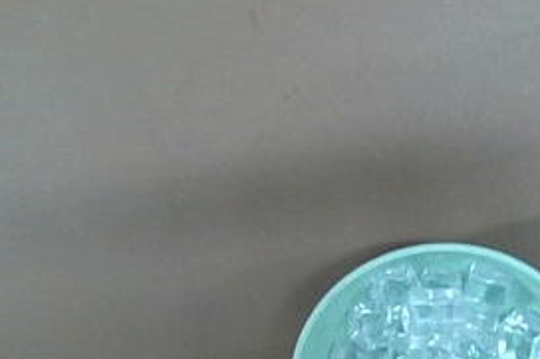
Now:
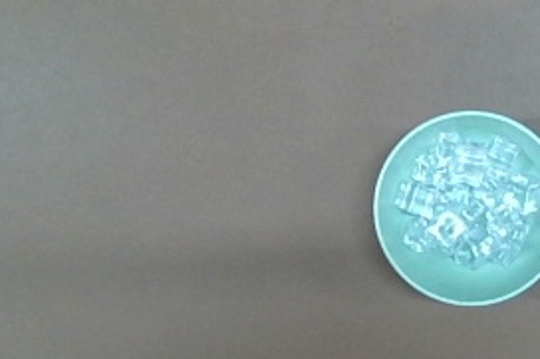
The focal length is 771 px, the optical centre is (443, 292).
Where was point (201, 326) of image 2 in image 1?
out of view
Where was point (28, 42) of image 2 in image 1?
out of view
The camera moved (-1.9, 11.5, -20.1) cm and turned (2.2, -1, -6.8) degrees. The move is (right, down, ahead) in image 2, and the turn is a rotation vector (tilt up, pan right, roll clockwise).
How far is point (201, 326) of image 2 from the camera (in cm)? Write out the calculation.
Match in image 1: out of view, so can't triangulate
Depth by eye ≈ 62.2 cm
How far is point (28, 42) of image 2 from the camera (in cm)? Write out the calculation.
Match in image 1: out of view, so can't triangulate
Depth by eye ≈ 58.5 cm
